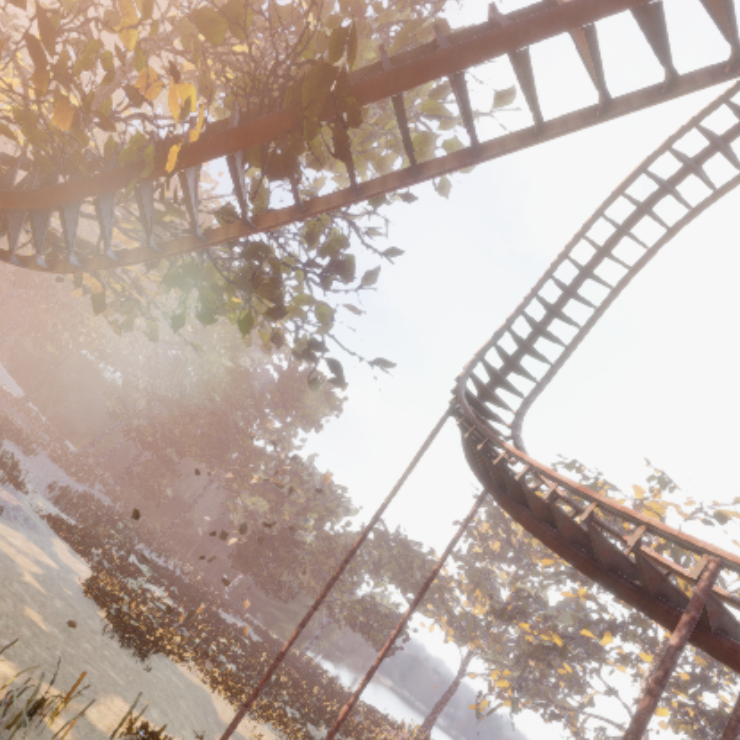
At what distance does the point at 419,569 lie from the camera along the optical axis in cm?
6566

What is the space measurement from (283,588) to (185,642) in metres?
28.3

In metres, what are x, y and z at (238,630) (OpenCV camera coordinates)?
(-10.32, 20.14, 42.62)

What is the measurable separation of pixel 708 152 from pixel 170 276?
16.4m

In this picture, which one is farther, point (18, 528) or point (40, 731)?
point (18, 528)

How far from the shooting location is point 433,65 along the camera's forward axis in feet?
27.6

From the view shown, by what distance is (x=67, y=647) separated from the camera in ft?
49.4

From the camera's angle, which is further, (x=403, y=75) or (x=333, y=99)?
(x=403, y=75)

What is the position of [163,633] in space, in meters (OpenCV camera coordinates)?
(-8.99, 11.42, 23.40)

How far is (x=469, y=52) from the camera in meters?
8.39

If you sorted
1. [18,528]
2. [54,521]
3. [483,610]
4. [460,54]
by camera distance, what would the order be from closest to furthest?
[460,54]
[18,528]
[54,521]
[483,610]

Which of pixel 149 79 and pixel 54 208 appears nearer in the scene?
pixel 149 79

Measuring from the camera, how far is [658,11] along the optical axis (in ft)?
28.1

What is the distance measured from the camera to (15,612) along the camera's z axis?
47.6 ft

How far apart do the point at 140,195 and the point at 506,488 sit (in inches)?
390

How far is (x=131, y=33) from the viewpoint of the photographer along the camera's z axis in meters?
7.97

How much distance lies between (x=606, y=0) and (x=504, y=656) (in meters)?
63.5

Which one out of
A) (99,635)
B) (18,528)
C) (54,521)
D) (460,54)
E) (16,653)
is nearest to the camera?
(460,54)

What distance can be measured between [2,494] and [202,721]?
602 inches

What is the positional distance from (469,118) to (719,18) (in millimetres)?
3561

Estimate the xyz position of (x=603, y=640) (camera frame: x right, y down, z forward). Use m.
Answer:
(15.95, 19.06, 42.16)

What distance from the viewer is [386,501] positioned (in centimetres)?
1498

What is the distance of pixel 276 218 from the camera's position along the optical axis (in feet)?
30.9
